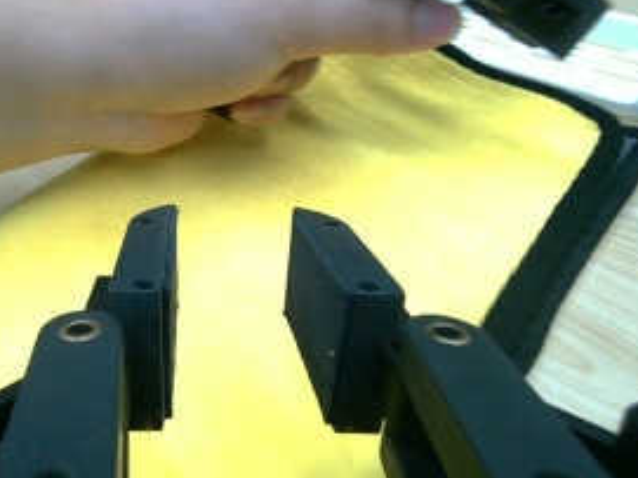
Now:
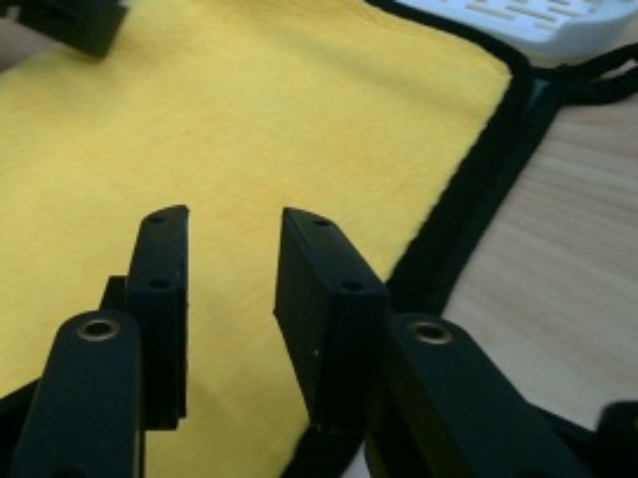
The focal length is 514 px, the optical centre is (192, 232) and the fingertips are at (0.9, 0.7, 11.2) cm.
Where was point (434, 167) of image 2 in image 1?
[530, 213]
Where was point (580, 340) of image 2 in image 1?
out of view
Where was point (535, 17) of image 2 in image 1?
[622, 79]
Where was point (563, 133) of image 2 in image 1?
out of view
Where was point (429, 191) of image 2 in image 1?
[527, 234]
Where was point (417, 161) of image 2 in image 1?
[515, 207]
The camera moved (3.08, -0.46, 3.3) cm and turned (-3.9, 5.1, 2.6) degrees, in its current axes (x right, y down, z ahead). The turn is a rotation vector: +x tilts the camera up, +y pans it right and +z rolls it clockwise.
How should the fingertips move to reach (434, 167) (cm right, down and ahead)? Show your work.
Same point in image 1: (530, 213)
Lens distortion: small, but the point shifts too little to triangulate reliably
Depth by eye ≈ 18.7 cm
Right of the camera = (x - centre x) · depth / focal length = (434 - 192) · 18.7 / 514 = 8.8 cm
Down from the camera = (y - centre y) · depth / focal length = (167 - 232) · 18.7 / 514 = -2.4 cm
Offset = (right, down, depth) - fingertips = (8.8, -2.4, 18.7) - (0.9, 0.7, 11.2) = (7.9, -3.1, 7.5) cm
Between the fingers? no
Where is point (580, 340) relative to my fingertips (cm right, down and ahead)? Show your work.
Same point in image 1: out of view, so can't triangulate
Depth by eye ≈ 14.8 cm
Right of the camera = (x - centre x) · depth / focal length = (580 - 192) · 14.8 / 514 = 11.2 cm
Down from the camera = (y - centre y) · depth / focal length = (340 - 232) · 14.8 / 514 = 3.1 cm
Offset = (right, down, depth) - fingertips = (11.2, 3.1, 14.8) - (0.9, 0.7, 11.2) = (10.3, 2.4, 3.6) cm
Between the fingers? no
